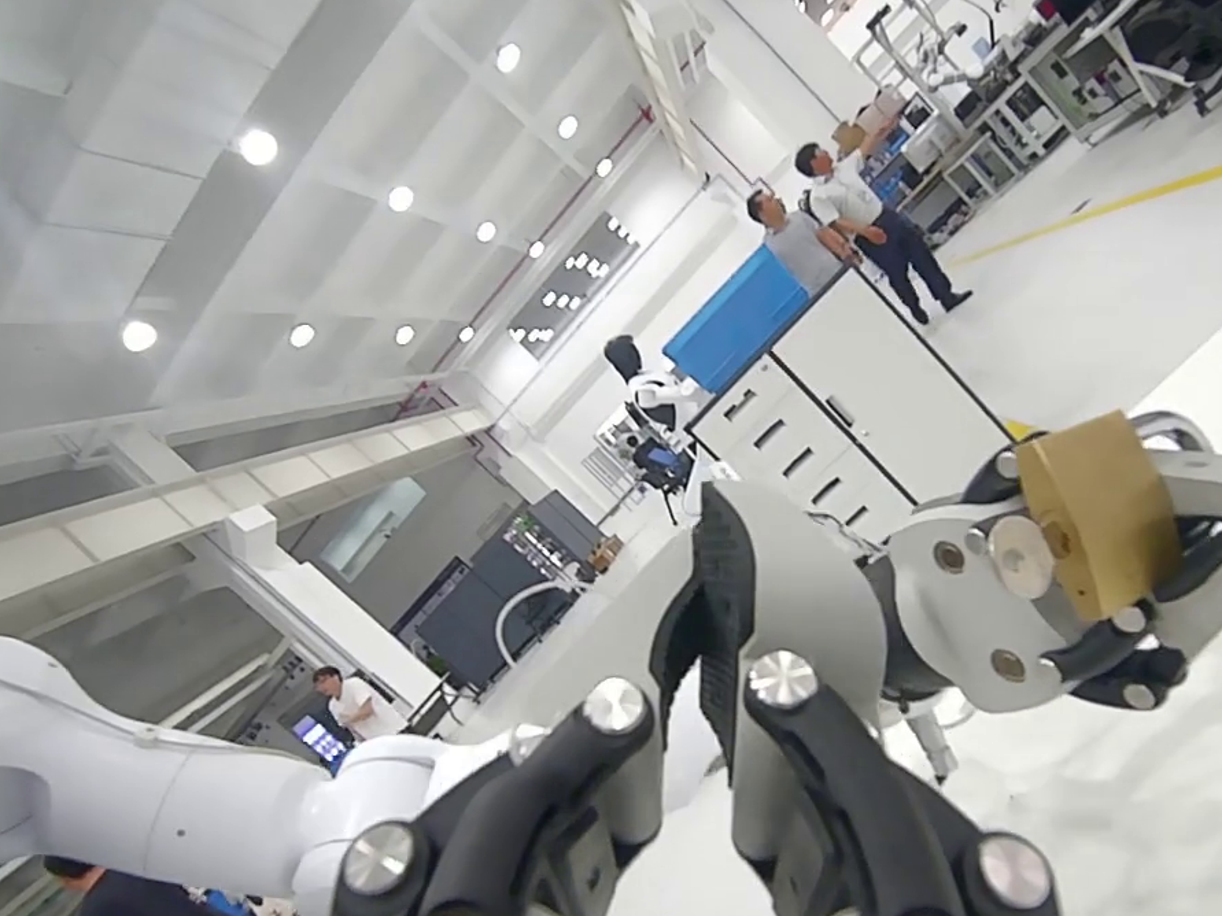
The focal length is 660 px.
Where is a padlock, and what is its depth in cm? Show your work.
Location: (1100, 517)
Edges: (1068, 428), (1140, 600)
Apparent span = sqrt((1140 - 1068)^2 + (600 - 428)^2) = 186 px
Real span: about 4.7 cm
Distance = focal length * real span / apparent span = 660 * 4.7 / 186 = 16.7 cm
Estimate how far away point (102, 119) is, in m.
2.512
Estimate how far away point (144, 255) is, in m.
3.142
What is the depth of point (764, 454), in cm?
206.8
